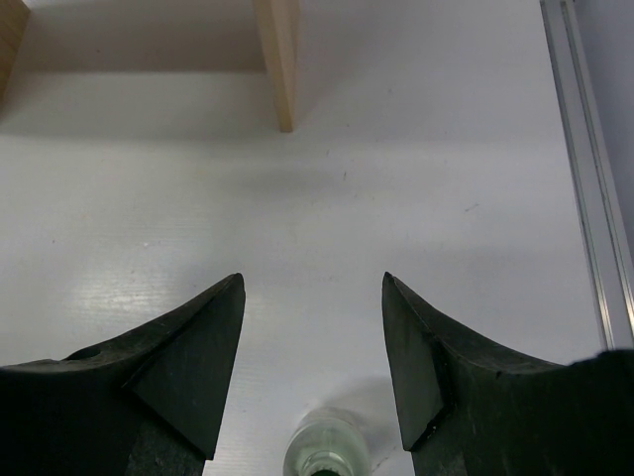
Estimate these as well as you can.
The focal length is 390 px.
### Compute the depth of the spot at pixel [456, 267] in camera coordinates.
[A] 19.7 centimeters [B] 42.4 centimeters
B

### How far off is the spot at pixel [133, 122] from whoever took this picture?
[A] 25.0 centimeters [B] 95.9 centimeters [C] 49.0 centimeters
C

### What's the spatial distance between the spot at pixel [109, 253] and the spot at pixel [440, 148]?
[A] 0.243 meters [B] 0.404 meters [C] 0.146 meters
B

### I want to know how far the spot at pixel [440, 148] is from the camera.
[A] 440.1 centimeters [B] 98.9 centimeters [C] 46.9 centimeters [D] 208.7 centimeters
C

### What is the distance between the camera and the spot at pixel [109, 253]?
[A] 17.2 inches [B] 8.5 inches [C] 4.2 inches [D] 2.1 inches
A

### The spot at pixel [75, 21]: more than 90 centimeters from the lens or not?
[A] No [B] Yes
A

